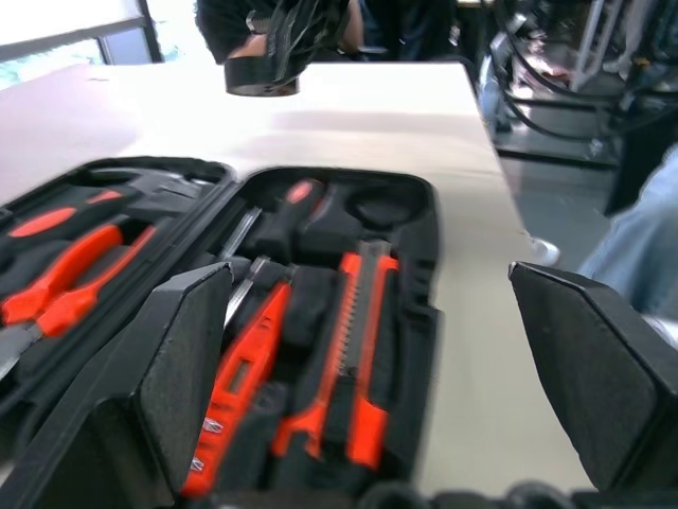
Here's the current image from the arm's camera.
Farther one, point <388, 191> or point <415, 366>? Point <388, 191> lies farther out.
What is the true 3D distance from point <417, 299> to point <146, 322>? It comes to 147 mm.
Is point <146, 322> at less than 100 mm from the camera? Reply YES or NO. YES.
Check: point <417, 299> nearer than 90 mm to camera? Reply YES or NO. NO.
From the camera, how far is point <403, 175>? Looks like 292 mm.
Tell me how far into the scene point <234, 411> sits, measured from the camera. That's 153 mm.
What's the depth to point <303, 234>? Approximately 250 mm.
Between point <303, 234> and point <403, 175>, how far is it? They're about 90 mm apart.
